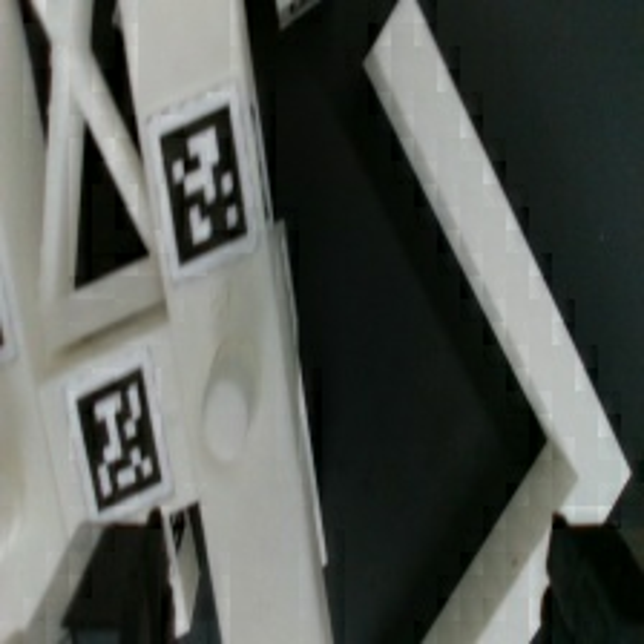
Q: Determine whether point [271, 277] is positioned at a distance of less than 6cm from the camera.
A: no
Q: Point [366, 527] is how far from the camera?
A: 24.8cm
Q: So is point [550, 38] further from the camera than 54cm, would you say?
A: no
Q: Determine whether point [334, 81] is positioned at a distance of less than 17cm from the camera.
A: no
